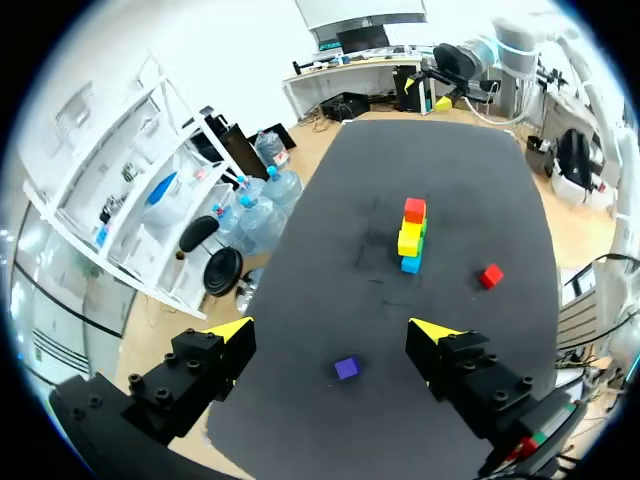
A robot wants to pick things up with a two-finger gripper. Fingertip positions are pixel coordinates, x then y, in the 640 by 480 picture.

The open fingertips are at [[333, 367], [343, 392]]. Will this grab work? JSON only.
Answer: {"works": false, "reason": "slips"}

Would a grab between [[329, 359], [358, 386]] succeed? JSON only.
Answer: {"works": true}

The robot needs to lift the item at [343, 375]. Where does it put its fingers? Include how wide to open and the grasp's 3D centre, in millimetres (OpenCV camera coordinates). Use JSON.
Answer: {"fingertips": [[335, 372], [364, 363]], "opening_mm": 54, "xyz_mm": [35, 211, 314]}

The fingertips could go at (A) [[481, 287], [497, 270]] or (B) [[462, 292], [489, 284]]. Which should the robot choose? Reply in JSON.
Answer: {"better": "A", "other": "finger_hits_object"}

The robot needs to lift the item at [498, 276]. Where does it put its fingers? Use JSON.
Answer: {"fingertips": [[485, 300], [489, 259]]}

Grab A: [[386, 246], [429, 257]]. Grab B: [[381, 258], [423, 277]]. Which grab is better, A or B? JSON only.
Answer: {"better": "A", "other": "misses"}

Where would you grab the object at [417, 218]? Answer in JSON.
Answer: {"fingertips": [[395, 218], [431, 229]]}

